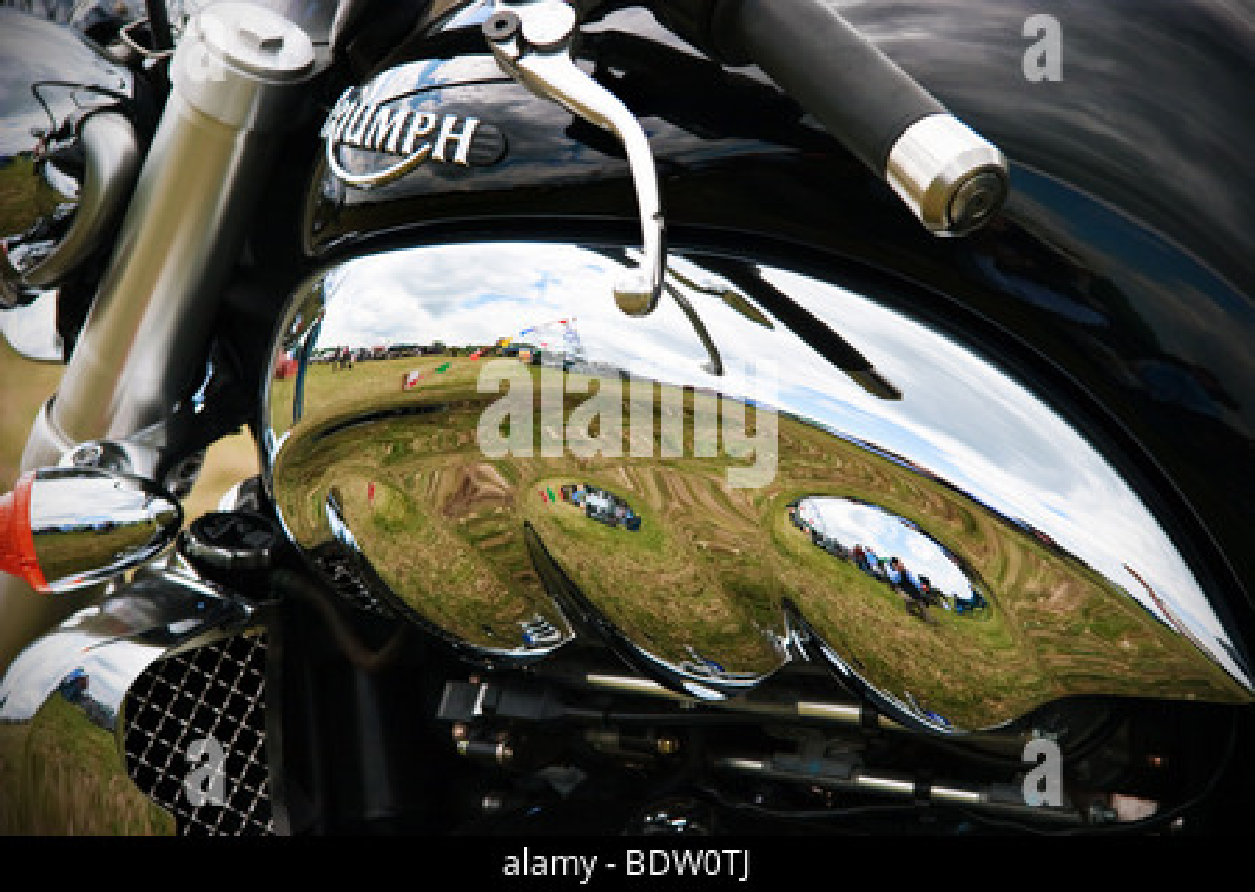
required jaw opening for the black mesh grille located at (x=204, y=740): 0.12 meters
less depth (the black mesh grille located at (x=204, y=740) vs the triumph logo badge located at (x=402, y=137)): the triumph logo badge
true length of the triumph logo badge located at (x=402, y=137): 0.09 meters
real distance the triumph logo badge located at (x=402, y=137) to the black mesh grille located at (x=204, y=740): 0.44 meters
